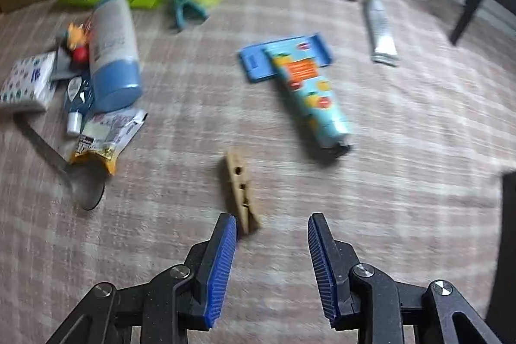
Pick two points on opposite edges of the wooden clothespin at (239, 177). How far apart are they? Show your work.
Actual size: about 6.3 cm
Endpoints: (232, 146), (251, 231)
Size in pixels = sqrt((251 - 232)^2 + (231 - 146)^2) = 87 px
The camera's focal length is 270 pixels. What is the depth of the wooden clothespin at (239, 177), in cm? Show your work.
Depth = focal length * actual size / size in pixels = 270 * 6.3 / 87 = 19.6 cm
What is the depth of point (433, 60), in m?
0.267
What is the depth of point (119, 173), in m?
0.186
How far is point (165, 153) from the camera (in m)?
0.196
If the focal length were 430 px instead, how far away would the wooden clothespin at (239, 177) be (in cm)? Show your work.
Depth = focal length * actual size / size in pixels = 430 * 6.3 / 87 = 31.1 cm
